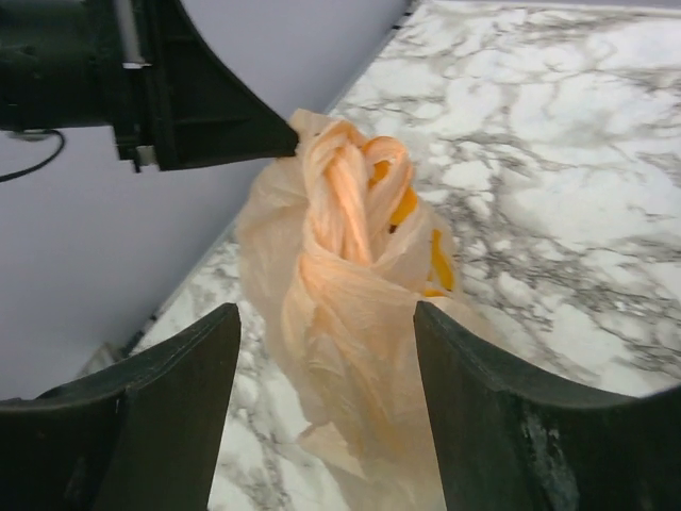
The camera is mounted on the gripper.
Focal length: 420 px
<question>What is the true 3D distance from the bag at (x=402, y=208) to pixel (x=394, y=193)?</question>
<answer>It comes to 0.009 m.</answer>
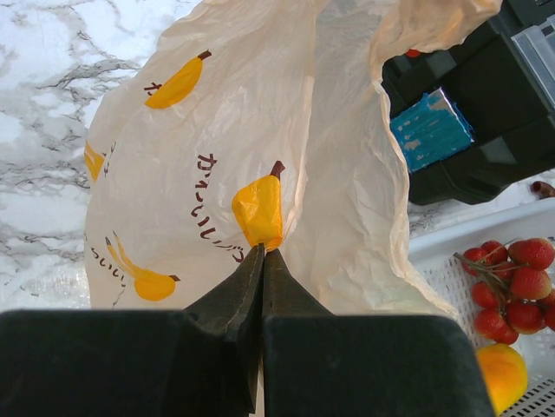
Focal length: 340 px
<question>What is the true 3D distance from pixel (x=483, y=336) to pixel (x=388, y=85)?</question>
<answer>It comes to 0.341 m.</answer>
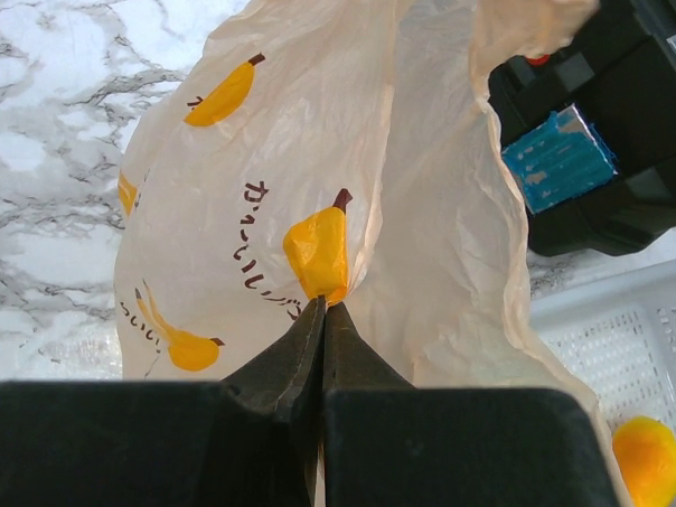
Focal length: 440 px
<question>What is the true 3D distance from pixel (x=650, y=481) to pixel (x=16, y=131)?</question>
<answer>It comes to 0.617 m.</answer>
